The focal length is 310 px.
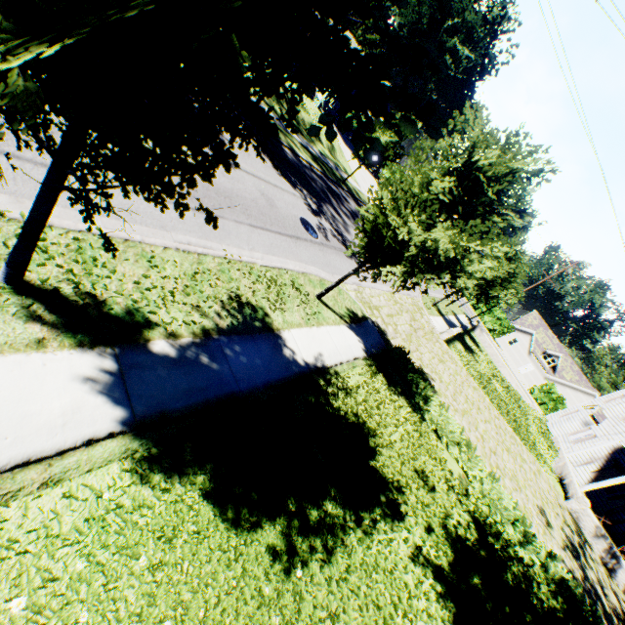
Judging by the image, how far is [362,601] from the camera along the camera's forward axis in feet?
15.1

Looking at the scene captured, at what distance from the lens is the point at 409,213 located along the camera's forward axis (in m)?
7.08

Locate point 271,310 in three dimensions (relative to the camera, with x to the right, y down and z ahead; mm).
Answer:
(-964, -58, 7430)

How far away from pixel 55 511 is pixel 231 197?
320 inches

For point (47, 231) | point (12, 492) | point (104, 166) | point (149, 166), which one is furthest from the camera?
point (47, 231)

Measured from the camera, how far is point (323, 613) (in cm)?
414

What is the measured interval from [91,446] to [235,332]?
3.00m

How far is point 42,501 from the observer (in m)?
2.96

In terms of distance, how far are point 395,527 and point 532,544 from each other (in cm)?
617

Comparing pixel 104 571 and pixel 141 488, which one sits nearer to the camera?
pixel 104 571

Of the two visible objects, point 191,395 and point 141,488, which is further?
point 191,395

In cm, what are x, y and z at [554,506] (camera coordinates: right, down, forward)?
(1137, 912, 1470)

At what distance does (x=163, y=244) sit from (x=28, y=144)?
12.7 ft

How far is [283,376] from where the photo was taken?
21.2 ft

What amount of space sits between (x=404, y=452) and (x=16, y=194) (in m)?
9.26

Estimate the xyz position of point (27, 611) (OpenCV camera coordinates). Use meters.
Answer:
(-2.28, 2.40, 2.51)

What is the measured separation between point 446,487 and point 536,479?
36.2 feet

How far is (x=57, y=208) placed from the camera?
4.77 metres

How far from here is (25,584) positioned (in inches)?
102

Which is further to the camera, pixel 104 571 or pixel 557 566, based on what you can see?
pixel 557 566

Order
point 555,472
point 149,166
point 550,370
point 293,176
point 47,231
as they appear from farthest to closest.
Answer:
point 550,370 > point 555,472 > point 293,176 > point 47,231 > point 149,166

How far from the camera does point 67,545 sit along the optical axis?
9.48 feet

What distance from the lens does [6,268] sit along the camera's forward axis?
3.49 metres
